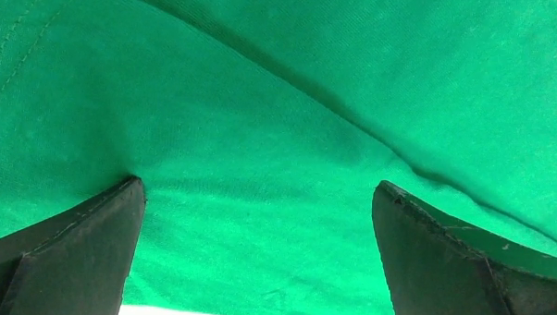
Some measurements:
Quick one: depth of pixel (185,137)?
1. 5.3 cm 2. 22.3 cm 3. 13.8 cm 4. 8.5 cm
3.
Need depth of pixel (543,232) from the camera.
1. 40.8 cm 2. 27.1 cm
2.
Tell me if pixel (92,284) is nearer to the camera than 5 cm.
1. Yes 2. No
2.
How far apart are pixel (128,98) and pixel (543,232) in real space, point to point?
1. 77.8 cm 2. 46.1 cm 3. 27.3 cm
3.
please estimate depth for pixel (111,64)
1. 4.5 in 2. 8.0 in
1.
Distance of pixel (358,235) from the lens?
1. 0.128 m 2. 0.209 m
2.
